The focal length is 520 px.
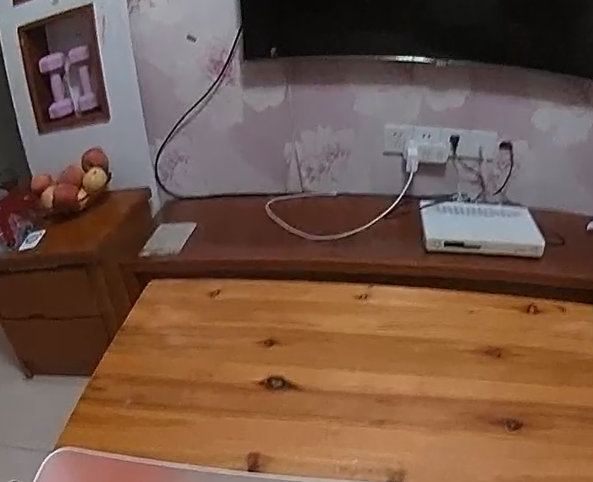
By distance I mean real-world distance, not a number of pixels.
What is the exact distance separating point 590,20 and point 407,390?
1.234m

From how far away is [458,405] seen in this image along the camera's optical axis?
1.668 ft

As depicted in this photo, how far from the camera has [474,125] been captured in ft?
4.851

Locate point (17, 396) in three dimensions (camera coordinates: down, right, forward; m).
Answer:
(0.444, -0.942, 1.509)

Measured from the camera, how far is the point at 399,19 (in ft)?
4.316

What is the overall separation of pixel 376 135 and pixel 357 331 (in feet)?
3.407

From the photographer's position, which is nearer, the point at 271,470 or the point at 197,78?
the point at 271,470

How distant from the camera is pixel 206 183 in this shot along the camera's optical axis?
173.1 centimetres

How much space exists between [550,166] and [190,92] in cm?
111.4

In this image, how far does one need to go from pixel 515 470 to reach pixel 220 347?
14.38 inches

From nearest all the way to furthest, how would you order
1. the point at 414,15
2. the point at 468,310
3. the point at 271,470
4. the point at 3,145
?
the point at 271,470 < the point at 468,310 < the point at 414,15 < the point at 3,145

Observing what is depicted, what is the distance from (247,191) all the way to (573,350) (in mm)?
1285

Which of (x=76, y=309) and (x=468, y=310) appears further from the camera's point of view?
(x=76, y=309)

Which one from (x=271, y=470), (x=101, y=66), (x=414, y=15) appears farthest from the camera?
(x=101, y=66)

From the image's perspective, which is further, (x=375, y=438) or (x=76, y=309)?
(x=76, y=309)

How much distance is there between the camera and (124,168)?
1613 mm

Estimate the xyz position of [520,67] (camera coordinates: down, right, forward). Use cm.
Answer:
(-52.1, 58.7, 131.2)

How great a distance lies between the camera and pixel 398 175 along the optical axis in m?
1.604

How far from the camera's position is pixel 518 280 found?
1.248 metres

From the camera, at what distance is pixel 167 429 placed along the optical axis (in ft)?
1.669

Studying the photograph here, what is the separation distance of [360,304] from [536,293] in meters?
0.827

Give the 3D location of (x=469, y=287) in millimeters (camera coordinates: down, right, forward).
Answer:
(109, 450, 1313)

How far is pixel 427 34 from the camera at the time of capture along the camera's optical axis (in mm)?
1321
